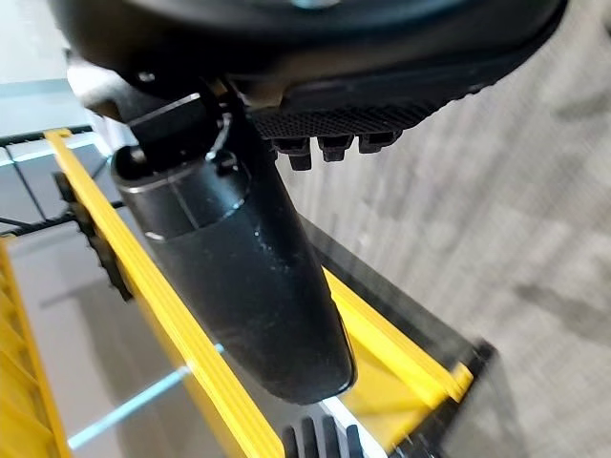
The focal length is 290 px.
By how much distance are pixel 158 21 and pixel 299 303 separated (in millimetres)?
67

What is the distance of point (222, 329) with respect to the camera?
0.259 ft

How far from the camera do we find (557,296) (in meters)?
0.602

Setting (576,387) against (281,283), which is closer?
(281,283)

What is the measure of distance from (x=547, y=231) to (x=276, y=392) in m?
0.692

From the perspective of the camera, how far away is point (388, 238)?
0.887 m

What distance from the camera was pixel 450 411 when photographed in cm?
60.7

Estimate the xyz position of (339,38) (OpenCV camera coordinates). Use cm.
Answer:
(0.6, -3.1, 4.6)

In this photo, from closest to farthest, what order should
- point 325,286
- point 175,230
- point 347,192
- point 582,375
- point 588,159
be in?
point 175,230 → point 325,286 → point 588,159 → point 582,375 → point 347,192

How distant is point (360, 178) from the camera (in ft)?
2.915

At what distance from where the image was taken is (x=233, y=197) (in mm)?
62

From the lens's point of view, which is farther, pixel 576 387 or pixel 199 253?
pixel 576 387

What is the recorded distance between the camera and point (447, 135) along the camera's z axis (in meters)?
0.660

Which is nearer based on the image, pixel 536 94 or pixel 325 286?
pixel 325 286

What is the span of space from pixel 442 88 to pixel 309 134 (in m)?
0.034

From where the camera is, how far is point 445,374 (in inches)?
26.50

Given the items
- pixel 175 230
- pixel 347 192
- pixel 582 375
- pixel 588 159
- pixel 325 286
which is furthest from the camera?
pixel 347 192

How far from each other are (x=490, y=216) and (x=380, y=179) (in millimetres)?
295

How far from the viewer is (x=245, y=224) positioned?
6.6 centimetres

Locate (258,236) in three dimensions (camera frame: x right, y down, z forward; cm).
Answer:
(-1.1, 0.0, 6.8)

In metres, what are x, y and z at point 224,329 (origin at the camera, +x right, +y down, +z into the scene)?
(-0.021, 0.025, 0.079)

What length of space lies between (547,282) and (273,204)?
753mm

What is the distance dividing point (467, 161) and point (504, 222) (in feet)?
0.509
